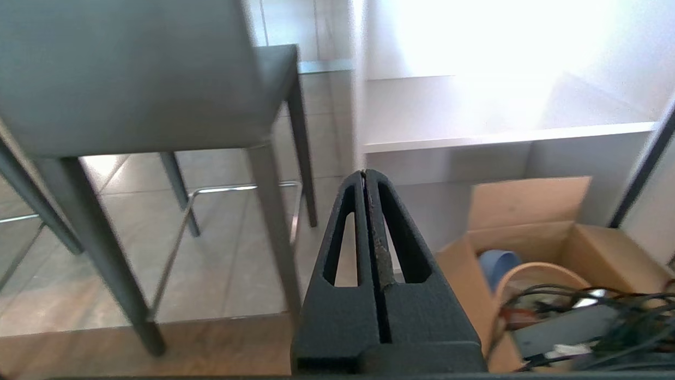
Range to the cardboard box at pixel <530, 223>? Report lengths in millimeters. ~714 millimeters
Quick one: depth of the spot at <131, 194>? Report lengths in millimeters. ~1300 millimeters
How much more distant from the viewpoint is the spot at <106, 260> than the spot at <627, 346>? Report lengths in millimeters. ~177 millimeters
Distance from camera to the spot at <465, 285>: does it exceed 1400 millimeters? no
which one is more distant the spot at <104, 27> or the spot at <94, 243> the spot at <94, 243>
How far would I have to move to get from the spot at <627, 346> to the cardboard box at pixel <530, 223> in a straight line? Report lengths in millimeters. ~302 millimeters
